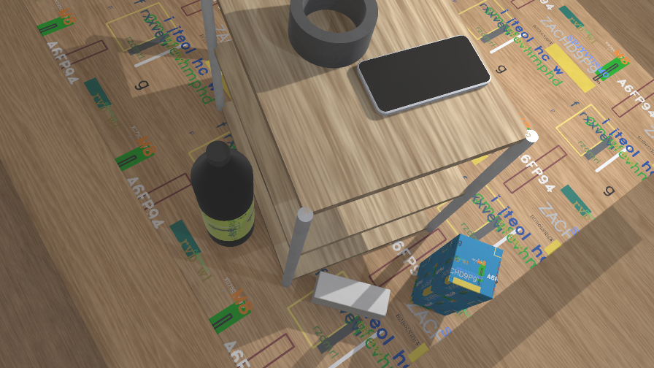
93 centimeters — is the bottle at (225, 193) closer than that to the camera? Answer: yes
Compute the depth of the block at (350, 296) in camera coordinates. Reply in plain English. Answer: From where the picture was taken, the block at (350, 296) is about 82.7 centimeters away.
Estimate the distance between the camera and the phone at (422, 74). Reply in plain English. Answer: Seen from the camera, the phone at (422, 74) lies at a depth of 60.2 centimeters.
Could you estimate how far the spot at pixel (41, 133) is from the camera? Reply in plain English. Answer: From the viewpoint of this photo, the spot at pixel (41, 133) is 161.7 centimeters away.
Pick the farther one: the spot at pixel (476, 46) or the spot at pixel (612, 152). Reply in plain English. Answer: Ranking the spot at pixel (476, 46) and the spot at pixel (612, 152) by depth, the farther comes out as the spot at pixel (612, 152).
